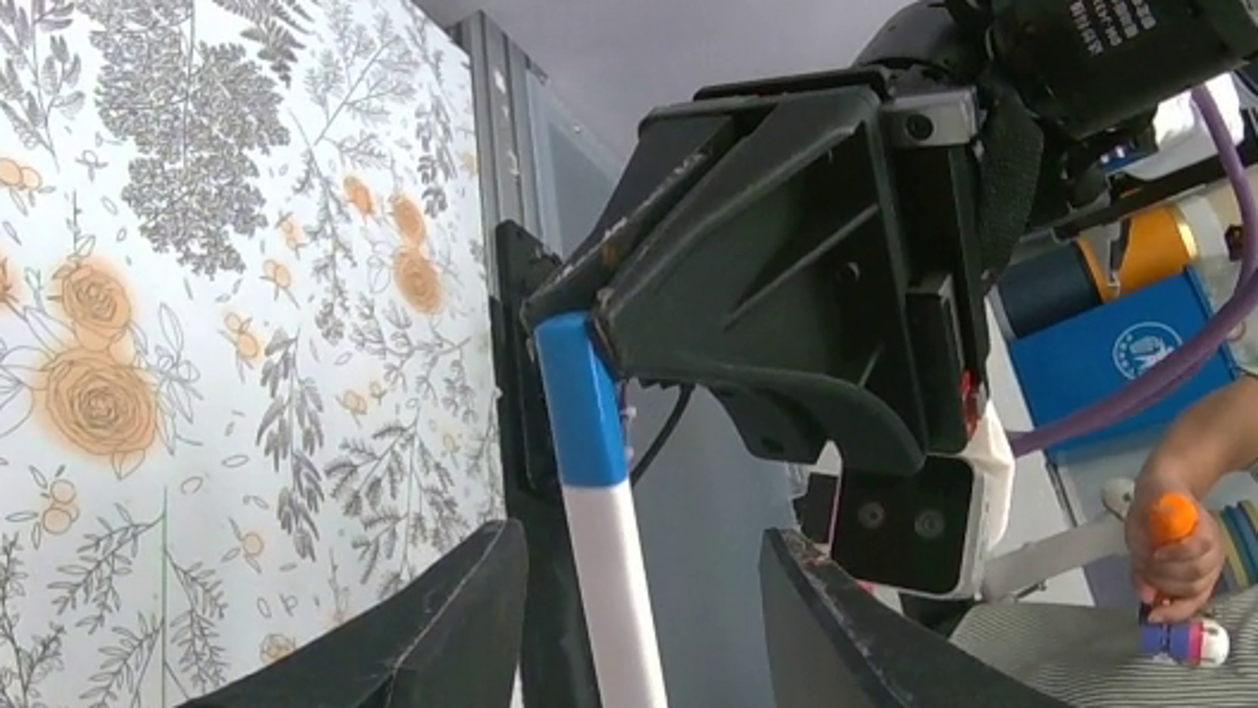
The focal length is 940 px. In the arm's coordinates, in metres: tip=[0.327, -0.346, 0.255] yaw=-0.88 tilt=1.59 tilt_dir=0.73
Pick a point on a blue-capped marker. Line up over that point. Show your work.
Blue-capped marker: at (580, 387)
Spot straight below the gripper: below the picture
Gap right in the picture: about -0.012 m
Gap up in the picture: about 0.027 m
Picture right, in the arm's axes = (cos(yaw), sin(yaw)) = (cos(-0.88), sin(-0.88)) = (0.637, -0.771)
Picture up, in the arm's axes = (-sin(yaw), cos(yaw)) = (0.771, 0.637)
Move = gap right * picture right + gap up * picture up = -0.012 * (0.637, -0.771) + 0.027 * (0.771, 0.637) = (0.013, 0.026) m
Target = tip + move = (0.327, -0.346) + (0.013, 0.026) = (0.340, -0.320) m
Distance to move = sqrt(0.013^2 + 0.026^2) = 0.029 m
Already lined up (within 0.02 m)? 0.029 >= 0.02, so no
